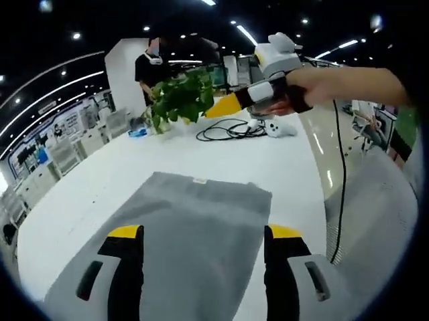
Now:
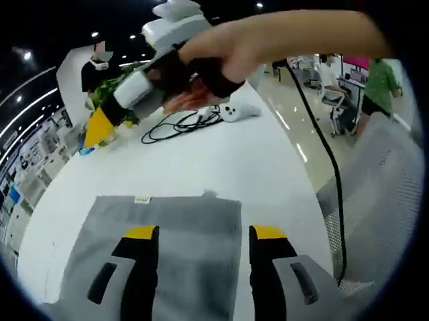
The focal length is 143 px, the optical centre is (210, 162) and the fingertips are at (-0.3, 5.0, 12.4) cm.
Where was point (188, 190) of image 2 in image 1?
[235, 179]
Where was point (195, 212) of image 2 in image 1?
[240, 194]
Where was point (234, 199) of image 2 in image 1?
[268, 190]
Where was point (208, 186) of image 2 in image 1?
[252, 179]
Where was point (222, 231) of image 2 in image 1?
[257, 209]
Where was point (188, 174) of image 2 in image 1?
[238, 169]
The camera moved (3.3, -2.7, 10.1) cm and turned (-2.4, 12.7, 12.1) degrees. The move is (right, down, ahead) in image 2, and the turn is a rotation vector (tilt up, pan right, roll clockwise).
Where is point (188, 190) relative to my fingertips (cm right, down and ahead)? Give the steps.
Same point in image 1: (235, 179)
Lens distortion: small
Without the rotation = (235, 179) rotated by (2.4, -12.7, -12.1) degrees = (206, 171)
Parallax in y = 171 - 190 = -19 px
Pixels from centre = 171 - 162 = 9 px
Depth = (focal length · move down - pixels from centre · move ahead) / parallax = (143 · (-2.7) - 9 · 10.1) / (-19) = (-386.1 - 90.9) / (-19) = -477 / (-19) = 25.1 cm
Right of the camera ≈ -4.0 cm
Down from the camera ≈ 5.1 cm
Offset = (right, down, depth) - fingertips = (-4.0, 5.1, 25.1) - (-0.3, 5.0, 12.4) = (-3.7, 0.1, 12.7) cm
Between the fingers? no
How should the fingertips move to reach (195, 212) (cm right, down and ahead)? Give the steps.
Same point in image 1: (240, 194)
Lens distortion: small
Without the rotation = (240, 194) rotated by (2.4, -12.7, -12.1) degrees = (213, 184)
Parallax in y = 184 - 212 = -28 px
Pixels from centre = 184 - 162 = 22 px
Depth = (focal length · move down - pixels from centre · move ahead) / parallax = (143 · (-2.7) - 22 · 10.1) / (-28) = (-386.1 - 222.2) / (-28) = -608.3 / (-28) = 21.7 cm
Right of the camera ≈ -2.4 cm
Down from the camera ≈ 7.9 cm
Offset = (right, down, depth) - fingertips = (-2.4, 7.9, 21.7) - (-0.3, 5.0, 12.4) = (-2.1, 2.9, 9.3) cm
Between the fingers? no
